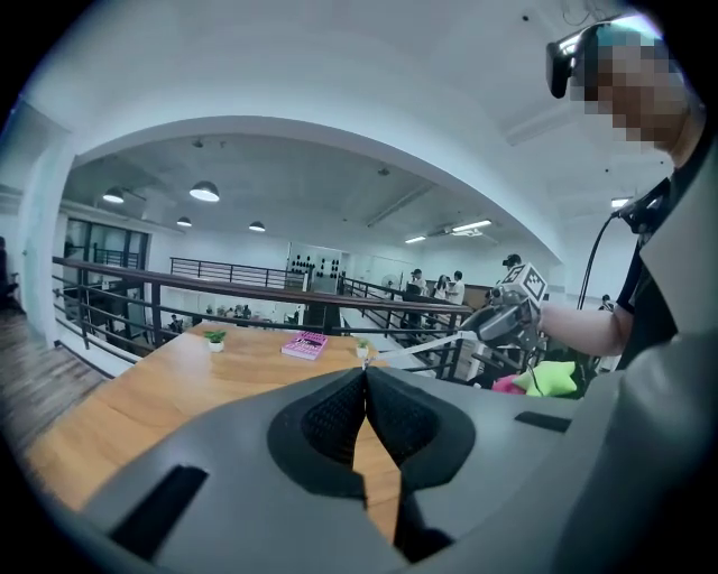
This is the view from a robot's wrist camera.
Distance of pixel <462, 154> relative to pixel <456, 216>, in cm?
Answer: 387.4 centimetres.
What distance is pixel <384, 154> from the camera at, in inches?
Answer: 44.0 inches.
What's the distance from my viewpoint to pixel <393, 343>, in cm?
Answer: 279.5 centimetres.
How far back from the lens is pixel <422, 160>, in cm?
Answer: 111.2 centimetres.
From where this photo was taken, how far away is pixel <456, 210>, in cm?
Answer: 410.2 centimetres.
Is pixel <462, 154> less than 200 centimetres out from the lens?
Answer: Yes.
